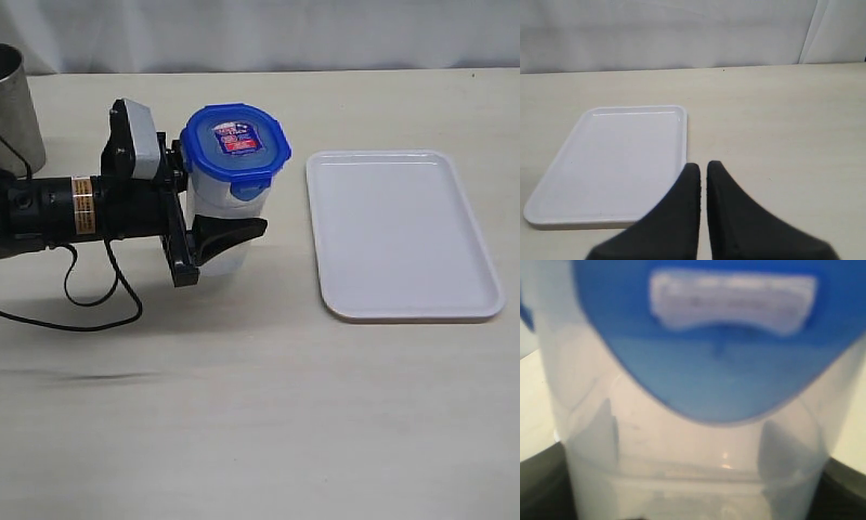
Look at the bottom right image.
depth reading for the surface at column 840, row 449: 262 millimeters
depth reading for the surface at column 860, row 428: 283 millimeters
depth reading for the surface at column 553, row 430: 320 millimeters
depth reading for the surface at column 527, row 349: 520 millimeters
